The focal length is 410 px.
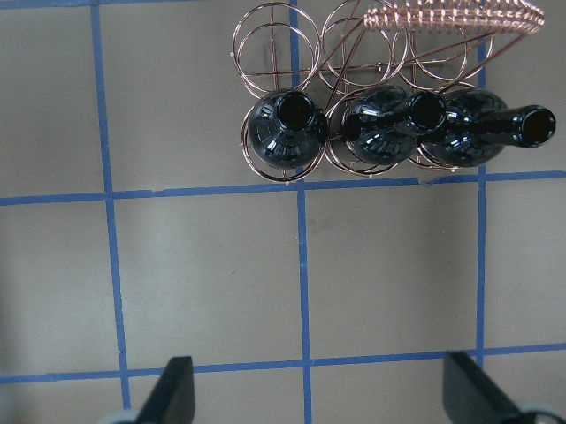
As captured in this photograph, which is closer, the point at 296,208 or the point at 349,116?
the point at 349,116

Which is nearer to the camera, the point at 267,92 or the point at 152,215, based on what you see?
the point at 267,92

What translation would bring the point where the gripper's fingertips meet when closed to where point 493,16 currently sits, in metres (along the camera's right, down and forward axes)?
(0.088, -0.153, 0.037)

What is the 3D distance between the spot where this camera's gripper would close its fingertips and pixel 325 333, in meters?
0.40

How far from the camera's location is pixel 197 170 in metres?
0.52

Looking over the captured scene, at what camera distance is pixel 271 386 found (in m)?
0.55

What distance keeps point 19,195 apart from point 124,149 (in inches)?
5.73

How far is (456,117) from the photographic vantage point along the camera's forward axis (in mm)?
353

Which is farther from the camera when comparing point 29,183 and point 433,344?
point 433,344

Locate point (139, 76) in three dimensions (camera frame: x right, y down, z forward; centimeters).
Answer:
(-18.3, -16.3, 50.0)

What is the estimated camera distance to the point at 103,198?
51.5 cm

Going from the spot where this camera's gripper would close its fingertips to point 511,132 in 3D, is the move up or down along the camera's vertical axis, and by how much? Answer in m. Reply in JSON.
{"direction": "up", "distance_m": 0.114}

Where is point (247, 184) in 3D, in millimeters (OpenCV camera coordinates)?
(-52, -32, 519)

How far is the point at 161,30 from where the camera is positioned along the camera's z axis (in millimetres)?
495

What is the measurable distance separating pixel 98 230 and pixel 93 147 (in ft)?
0.34

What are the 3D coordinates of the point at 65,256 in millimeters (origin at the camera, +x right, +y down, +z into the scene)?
(-286, 61, 522)

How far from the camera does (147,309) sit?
1.749ft

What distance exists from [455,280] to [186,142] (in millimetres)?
393

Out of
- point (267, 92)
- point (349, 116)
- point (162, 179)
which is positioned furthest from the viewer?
point (162, 179)

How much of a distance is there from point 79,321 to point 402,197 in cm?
45.0

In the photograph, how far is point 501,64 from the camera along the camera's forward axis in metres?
0.51

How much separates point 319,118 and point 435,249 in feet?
0.93

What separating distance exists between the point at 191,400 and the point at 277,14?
46.9 centimetres

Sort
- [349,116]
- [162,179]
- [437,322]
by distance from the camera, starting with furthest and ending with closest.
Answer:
[437,322]
[162,179]
[349,116]

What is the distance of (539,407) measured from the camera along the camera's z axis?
0.57m

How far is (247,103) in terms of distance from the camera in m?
0.51

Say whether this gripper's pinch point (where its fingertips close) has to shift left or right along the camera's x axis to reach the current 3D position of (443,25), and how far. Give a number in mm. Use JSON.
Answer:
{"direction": "right", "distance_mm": 64}
